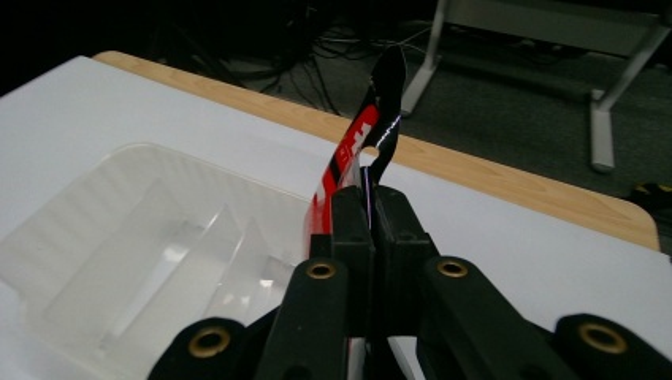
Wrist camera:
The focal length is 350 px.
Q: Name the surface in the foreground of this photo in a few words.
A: A white tabletop with a wood-coloured edge.
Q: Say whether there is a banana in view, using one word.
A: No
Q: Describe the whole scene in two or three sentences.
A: A black gripper is holding a red and black package over a white table with a wood-coloured edge. To the left is a translucent plastic container with dividers inside. Behind the table are a dark carpeted floor, some cables and the light-coloured legs of another piece of furniture.
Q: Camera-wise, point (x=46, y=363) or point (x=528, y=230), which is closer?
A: Point (x=46, y=363)
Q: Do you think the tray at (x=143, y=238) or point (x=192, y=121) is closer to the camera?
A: The tray at (x=143, y=238)
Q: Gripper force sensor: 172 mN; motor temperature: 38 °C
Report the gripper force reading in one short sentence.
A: The gripper force reading is 172 mN.
